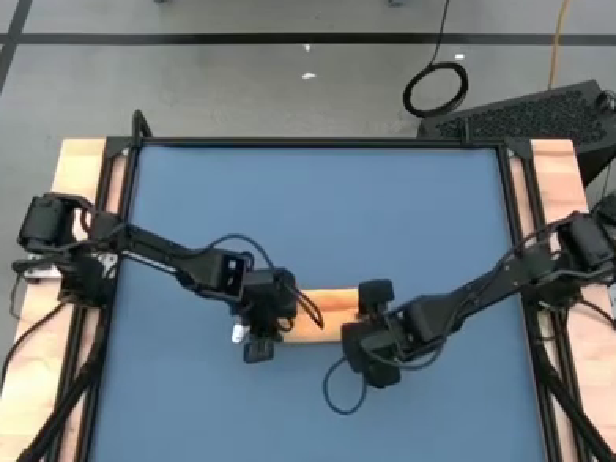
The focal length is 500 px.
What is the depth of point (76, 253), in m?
0.69
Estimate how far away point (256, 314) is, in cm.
89.3
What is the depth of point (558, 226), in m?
0.68
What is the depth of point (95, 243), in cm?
67.7
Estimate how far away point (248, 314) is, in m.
0.89
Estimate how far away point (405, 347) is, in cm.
76.3
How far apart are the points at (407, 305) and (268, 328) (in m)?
0.28
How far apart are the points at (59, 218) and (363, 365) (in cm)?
48.7
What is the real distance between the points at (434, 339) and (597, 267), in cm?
24.1
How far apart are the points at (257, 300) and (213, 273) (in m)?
0.09
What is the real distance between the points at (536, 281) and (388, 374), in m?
0.34
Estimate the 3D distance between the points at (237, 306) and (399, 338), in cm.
28.2
